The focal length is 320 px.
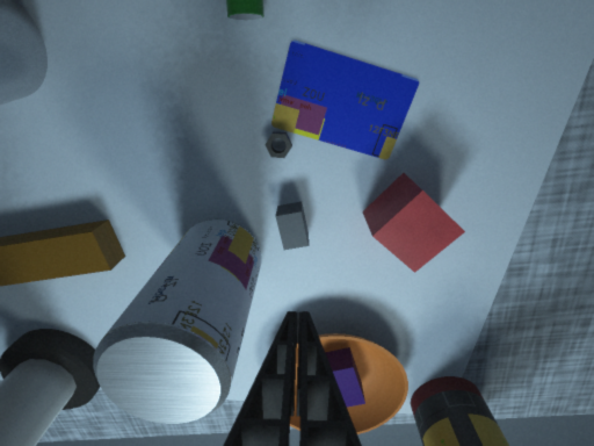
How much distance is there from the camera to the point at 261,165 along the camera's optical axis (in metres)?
0.228

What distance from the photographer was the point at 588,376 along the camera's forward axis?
0.305 meters

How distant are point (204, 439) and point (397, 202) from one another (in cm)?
178.5

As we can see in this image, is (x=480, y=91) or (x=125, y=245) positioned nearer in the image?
(x=480, y=91)

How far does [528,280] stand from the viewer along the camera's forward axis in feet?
0.859

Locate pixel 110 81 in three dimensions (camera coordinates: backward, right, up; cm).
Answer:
(-20.8, -12.3, 9.3)

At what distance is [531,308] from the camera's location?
0.273m

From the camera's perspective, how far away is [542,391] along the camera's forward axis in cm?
31.5

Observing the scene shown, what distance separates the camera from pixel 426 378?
0.311 metres

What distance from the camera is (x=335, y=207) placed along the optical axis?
24.0 cm

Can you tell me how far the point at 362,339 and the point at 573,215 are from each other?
0.186 m

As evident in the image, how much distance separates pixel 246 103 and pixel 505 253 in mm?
229

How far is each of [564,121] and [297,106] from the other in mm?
178

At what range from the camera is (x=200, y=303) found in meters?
0.157

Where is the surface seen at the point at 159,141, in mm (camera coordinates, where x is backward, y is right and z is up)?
(-223, -97, 58)

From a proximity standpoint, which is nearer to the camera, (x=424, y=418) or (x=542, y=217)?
(x=542, y=217)

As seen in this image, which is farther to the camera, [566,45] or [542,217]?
[542,217]
